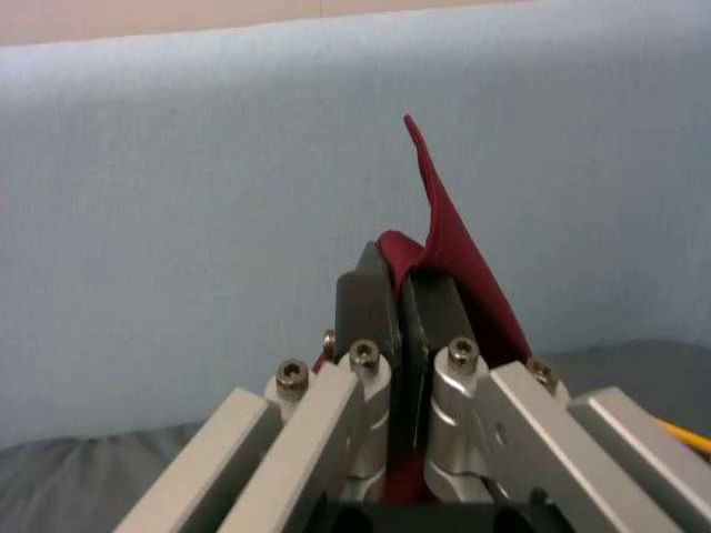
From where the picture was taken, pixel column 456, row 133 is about 446 mm away.
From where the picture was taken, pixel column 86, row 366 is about 490 mm away.
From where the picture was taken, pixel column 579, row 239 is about 507 mm away.
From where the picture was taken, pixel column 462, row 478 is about 95 mm away.
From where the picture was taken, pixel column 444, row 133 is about 445 mm away.
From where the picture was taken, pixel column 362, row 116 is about 429 mm away.
